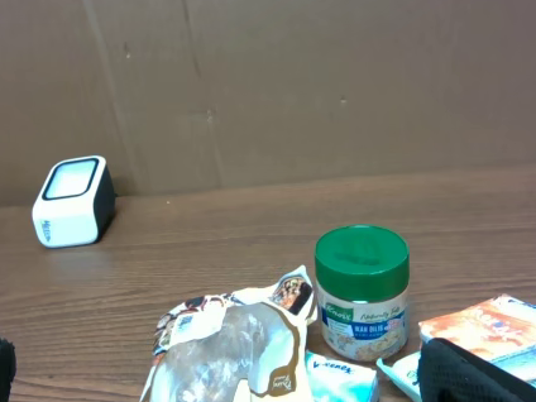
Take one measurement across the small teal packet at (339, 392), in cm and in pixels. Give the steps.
Actual span ≈ 4.0 cm
Edge pixels: (313, 395), (377, 388)
Span in pixels = √((377 - 313)² + (395 - 388)²) = 64 px
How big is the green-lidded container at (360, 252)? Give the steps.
Actual span ≈ 9.9 cm
Edge pixels: (362, 225), (362, 359)
Span in pixels = 359 - 225 = 134 px
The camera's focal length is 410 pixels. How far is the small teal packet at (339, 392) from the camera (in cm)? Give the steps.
Depth = focal length × actual span / span in pixels = 410 × 4.0 / 64 = 25.6 cm
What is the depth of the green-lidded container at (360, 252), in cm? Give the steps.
Depth = focal length × actual span / span in pixels = 410 × 9.9 / 134 = 30.3 cm
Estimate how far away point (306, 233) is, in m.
0.483
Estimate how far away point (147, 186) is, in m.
0.690
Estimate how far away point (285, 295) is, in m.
0.354
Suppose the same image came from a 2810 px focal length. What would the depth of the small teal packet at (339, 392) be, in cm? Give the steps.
Depth = focal length × actual span / span in pixels = 2810 × 4.0 / 64 = 175.6 cm
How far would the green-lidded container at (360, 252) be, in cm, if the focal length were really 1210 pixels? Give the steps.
Depth = focal length × actual span / span in pixels = 1210 × 9.9 / 134 = 89.4 cm
